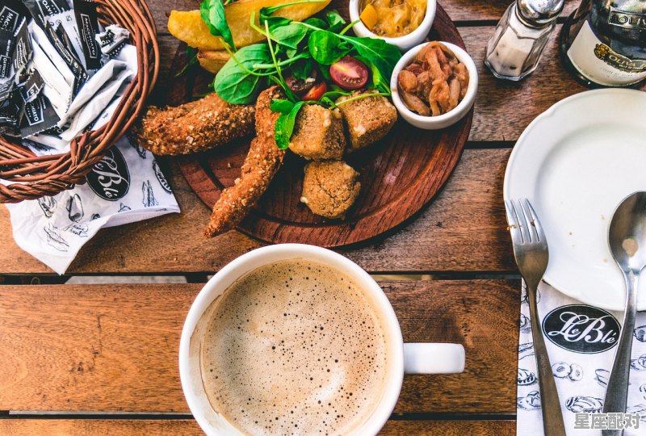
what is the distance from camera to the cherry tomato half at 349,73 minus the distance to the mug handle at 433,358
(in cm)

7.5 centimeters

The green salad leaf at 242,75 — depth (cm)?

55.8 centimeters

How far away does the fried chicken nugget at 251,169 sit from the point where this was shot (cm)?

55.8 centimeters

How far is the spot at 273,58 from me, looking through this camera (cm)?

55.7 centimeters

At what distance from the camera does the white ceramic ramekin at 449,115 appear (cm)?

54.0 centimeters

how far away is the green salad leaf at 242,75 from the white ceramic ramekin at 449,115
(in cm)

15.8 centimeters

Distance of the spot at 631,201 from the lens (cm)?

55.5 centimeters

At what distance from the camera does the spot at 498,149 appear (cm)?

57.9 centimeters

